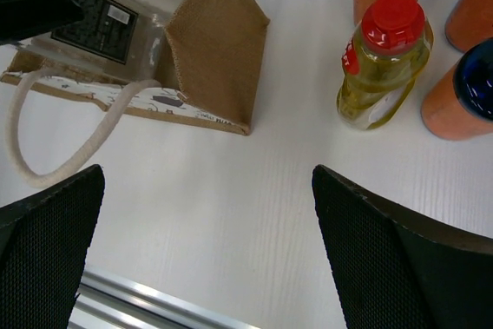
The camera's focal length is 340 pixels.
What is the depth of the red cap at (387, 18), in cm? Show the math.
Real size ≈ 2.8 cm
Opposite edges: (373, 4), (413, 44)
Apparent size = √((413 − 373)² + (44 − 4)²) = 57 px
Distance = focal length × real size / apparent size = 340 × 2.8 / 57 = 16.7 cm
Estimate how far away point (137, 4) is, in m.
0.38
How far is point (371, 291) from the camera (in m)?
0.09
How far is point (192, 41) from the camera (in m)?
0.29
